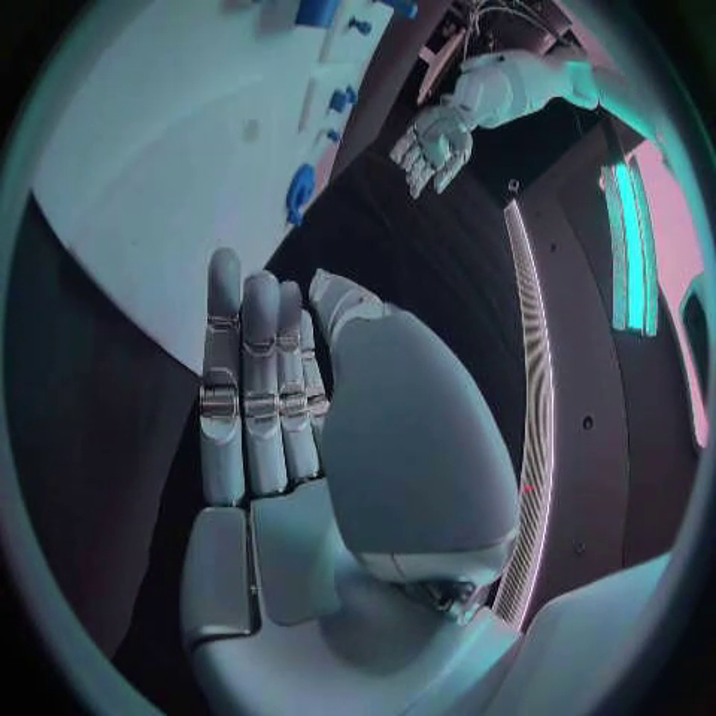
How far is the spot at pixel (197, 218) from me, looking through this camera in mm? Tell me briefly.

From where the picture was taken, the spot at pixel (197, 218) is about 113mm away.

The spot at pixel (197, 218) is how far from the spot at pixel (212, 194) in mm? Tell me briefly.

As the crow flies, the spot at pixel (212, 194) to the spot at pixel (197, 218) is 19mm.

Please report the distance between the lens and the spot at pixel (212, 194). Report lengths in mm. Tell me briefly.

The estimated depth of the spot at pixel (212, 194) from the camera is 115mm.

